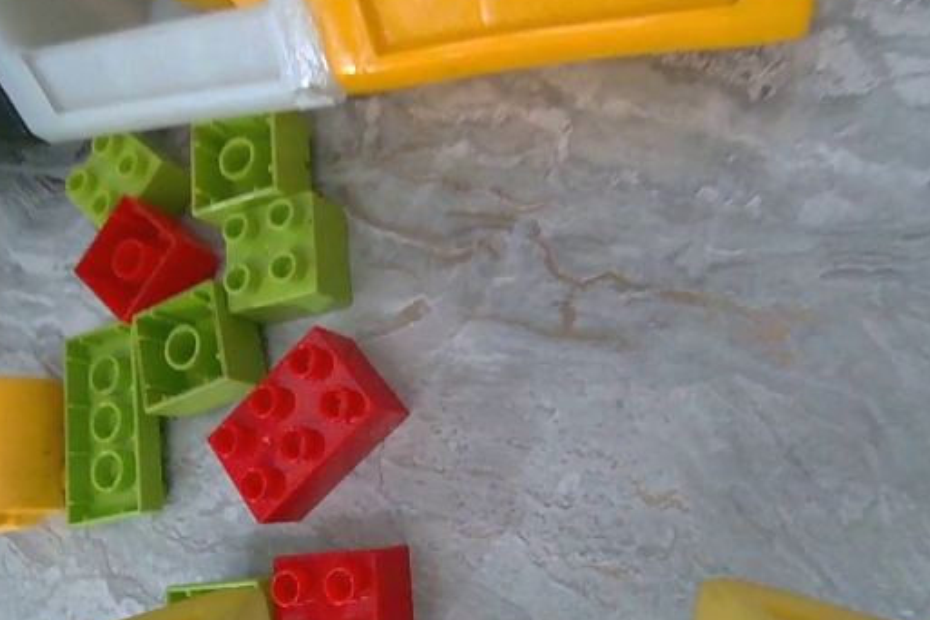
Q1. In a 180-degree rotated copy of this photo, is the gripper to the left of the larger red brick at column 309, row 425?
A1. yes

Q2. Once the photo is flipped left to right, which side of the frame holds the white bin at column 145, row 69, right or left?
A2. right

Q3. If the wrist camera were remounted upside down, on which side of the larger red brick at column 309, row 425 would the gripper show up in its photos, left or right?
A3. left

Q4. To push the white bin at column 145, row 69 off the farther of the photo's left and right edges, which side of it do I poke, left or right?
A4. left

